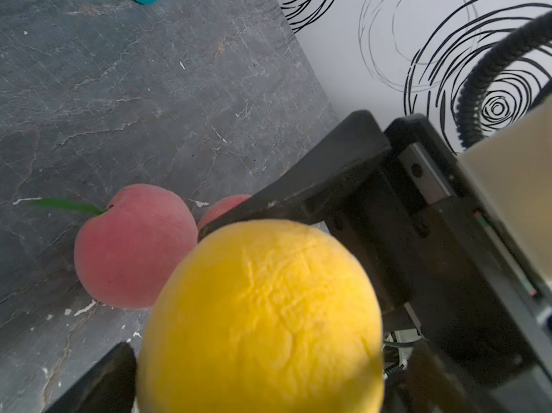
Judging by the wrist camera, the tool tip reaches alignment with the fruit near x=263, y=340 by moving up.
Taken left-right from the claw, the fruit near x=263, y=340 is located 0.2cm left.
